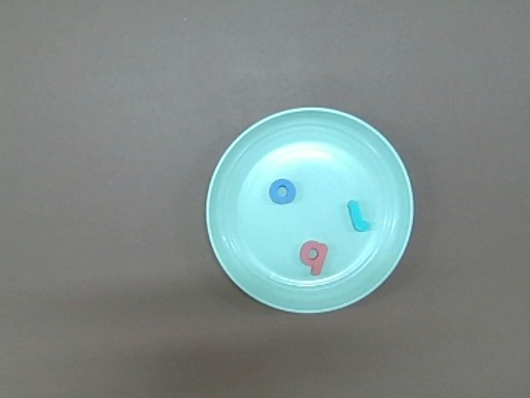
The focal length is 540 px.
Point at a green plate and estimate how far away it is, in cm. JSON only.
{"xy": [308, 210], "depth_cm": 53.9}
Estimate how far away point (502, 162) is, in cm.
53.4
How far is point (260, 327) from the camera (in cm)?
55.9
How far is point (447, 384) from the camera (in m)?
0.56
